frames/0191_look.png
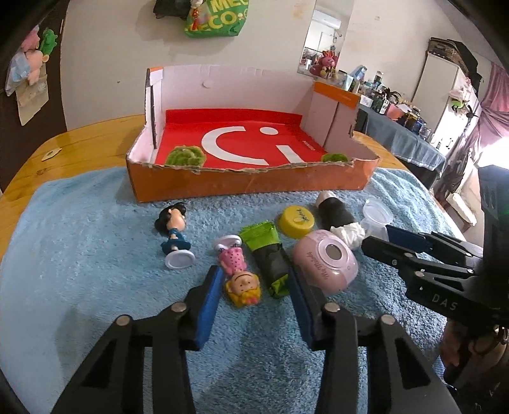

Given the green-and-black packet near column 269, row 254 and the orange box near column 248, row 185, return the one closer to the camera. the green-and-black packet
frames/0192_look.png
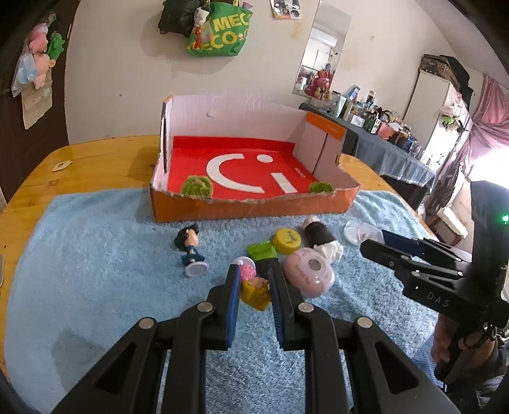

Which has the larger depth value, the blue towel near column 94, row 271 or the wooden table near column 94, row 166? the wooden table
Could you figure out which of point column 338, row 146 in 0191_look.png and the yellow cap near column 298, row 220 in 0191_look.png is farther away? point column 338, row 146 in 0191_look.png
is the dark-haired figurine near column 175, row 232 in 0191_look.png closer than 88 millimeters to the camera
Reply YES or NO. NO
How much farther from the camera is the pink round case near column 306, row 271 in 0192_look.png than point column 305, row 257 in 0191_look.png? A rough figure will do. 37 millimeters
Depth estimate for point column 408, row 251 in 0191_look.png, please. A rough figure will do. 118 millimeters
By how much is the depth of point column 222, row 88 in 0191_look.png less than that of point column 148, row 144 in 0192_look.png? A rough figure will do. 84 millimeters
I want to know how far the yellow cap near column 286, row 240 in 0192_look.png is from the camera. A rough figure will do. 206 millimeters
